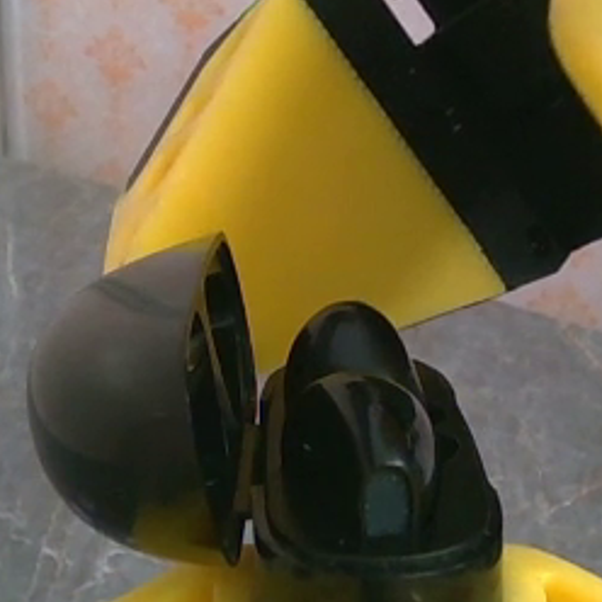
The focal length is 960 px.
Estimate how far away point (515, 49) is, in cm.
15.0
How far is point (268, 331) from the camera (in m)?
0.117
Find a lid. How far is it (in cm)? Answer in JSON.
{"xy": [142, 392], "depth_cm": 6.7}
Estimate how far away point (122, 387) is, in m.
0.068
